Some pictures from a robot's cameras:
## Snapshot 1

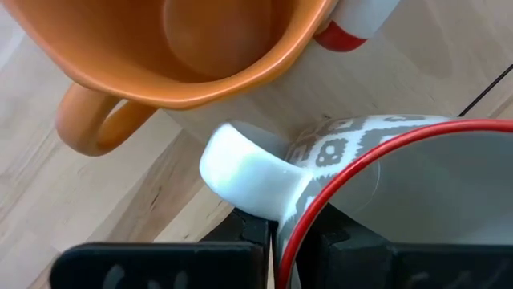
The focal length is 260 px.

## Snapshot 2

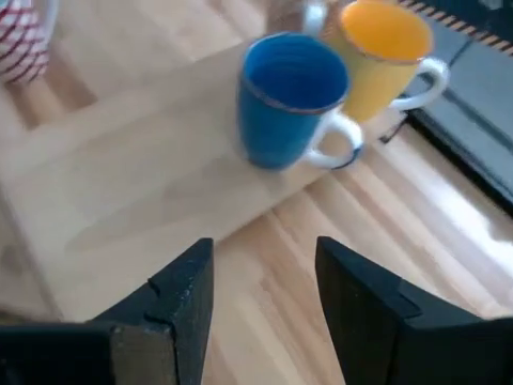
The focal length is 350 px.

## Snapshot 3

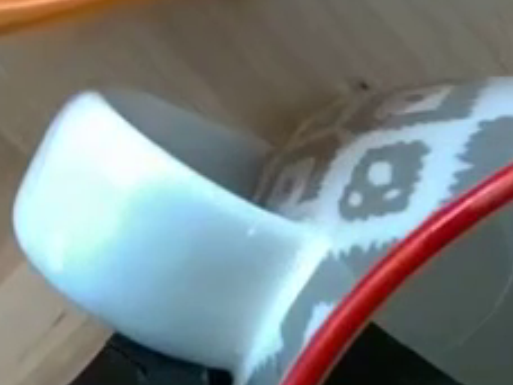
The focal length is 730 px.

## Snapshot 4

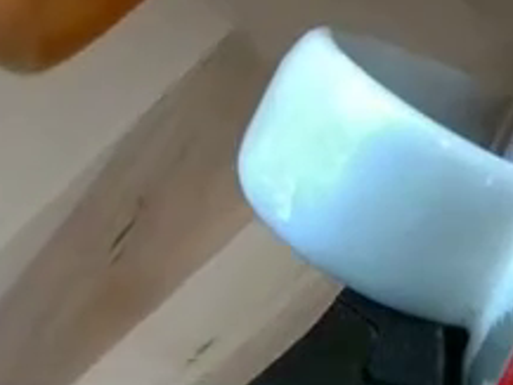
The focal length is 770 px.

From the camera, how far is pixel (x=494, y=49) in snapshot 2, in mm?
roughly 2145 mm
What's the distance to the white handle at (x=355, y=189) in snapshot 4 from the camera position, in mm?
roughly 70 mm
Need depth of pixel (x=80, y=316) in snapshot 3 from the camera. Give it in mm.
roughly 218 mm
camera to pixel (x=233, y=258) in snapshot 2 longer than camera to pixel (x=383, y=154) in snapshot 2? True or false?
false
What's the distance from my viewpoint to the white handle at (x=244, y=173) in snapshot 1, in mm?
roughly 71 mm
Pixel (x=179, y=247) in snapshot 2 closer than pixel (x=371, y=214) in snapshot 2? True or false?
true
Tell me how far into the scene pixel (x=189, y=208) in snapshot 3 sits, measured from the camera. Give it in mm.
roughly 66 mm
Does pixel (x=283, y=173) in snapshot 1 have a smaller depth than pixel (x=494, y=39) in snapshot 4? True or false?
true
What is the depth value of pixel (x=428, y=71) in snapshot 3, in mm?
roughly 168 mm
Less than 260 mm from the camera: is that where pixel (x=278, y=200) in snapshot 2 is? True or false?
false
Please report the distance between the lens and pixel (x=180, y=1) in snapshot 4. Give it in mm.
roughly 218 mm
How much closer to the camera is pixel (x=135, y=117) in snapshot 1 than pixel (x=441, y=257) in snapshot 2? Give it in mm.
293 mm
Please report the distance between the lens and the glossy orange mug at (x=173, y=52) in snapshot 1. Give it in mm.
roughly 138 mm
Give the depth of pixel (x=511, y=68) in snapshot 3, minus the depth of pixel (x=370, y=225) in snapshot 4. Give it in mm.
100 mm
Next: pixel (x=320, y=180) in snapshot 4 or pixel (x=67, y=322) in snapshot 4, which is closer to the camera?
pixel (x=320, y=180) in snapshot 4
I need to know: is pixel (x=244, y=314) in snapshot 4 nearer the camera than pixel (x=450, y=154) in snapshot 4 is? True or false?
false
